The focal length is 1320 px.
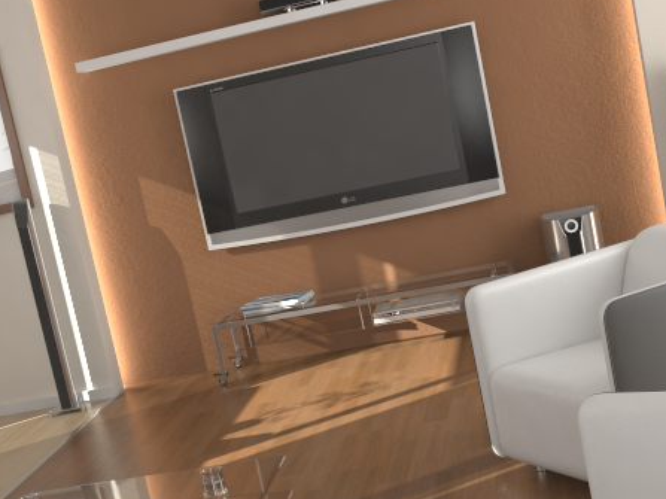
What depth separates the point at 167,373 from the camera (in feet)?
24.2

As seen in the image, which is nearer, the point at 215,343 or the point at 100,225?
the point at 215,343

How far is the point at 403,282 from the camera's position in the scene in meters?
6.88

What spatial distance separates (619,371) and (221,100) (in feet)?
11.8

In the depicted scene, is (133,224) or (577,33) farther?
(133,224)

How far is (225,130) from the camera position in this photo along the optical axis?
701 cm

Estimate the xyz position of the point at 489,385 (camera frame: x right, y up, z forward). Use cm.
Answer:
(53, -46, 455)

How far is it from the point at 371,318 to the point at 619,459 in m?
4.06

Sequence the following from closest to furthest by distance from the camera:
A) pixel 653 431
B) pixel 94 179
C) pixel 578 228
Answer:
pixel 653 431 < pixel 578 228 < pixel 94 179

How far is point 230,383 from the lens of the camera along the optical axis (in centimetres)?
691

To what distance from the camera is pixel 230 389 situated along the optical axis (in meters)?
6.77

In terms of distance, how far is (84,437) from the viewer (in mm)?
6359

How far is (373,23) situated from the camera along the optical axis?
22.7ft

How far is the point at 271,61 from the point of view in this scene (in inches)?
276

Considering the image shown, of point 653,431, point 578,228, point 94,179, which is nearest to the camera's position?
point 653,431

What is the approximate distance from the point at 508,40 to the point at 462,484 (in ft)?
9.72

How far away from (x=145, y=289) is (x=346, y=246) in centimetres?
116

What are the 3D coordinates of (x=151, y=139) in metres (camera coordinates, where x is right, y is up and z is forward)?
(-0.99, 0.60, 7.17)

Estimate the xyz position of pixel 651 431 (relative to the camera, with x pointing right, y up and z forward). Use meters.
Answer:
(0.67, -0.39, 2.86)

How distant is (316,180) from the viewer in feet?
22.9

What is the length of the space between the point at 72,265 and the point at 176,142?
0.88 meters

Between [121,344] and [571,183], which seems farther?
[121,344]

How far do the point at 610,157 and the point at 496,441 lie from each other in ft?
8.78
